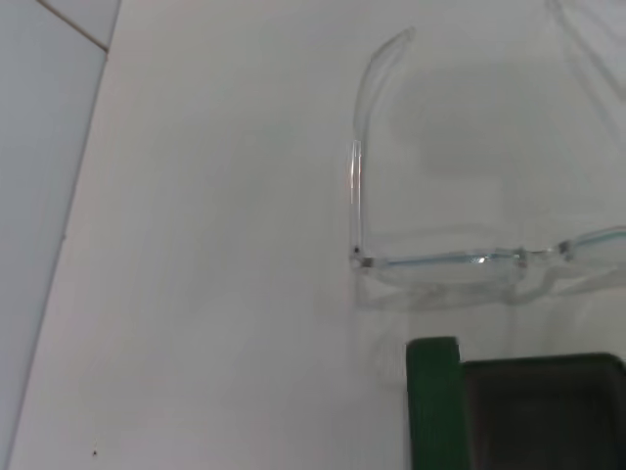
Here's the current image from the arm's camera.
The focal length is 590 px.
Q1. Is the surface at (237, 200) nearer than 140 mm to the camera or not?
A1. No

Q2. Which is nearer to us in this shot, the surface at (341, 177) or the surface at (88, 299)?
A2. surface at (341, 177)

Q3. Depth check: is the surface at (148, 333) in front of the surface at (292, 424) from the camera's point of view?
A3. No

